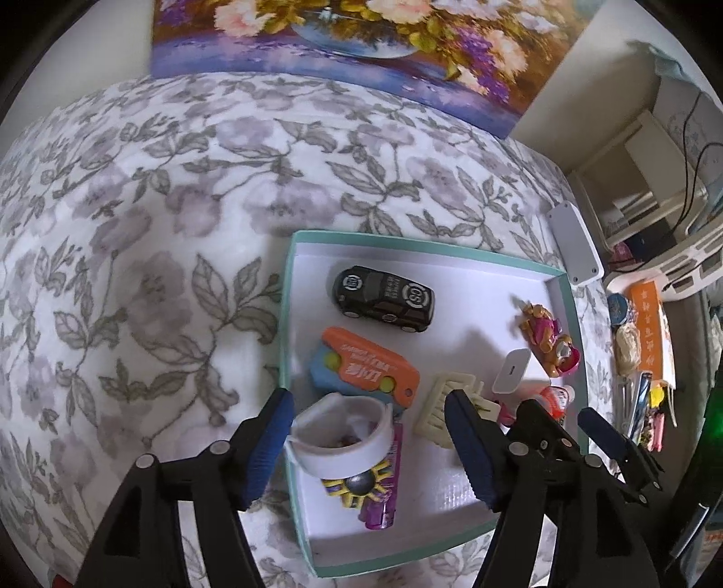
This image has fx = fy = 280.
(1) Can u tell how long the black toy car is
I need it in mm. A rough figure will do. Just the number.
Solution: 70
(2) Width across the black toy car, please. I need it in mm. A rough figure will do. Just the number.
Solution: 33
(3) Checking: how far is the floral blanket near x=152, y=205 from my camera right now in mm? A rough figure will do. Just the number.
Solution: 172
(4) Is it the black toy car or the tray that's closer to the camera?
Solution: black toy car
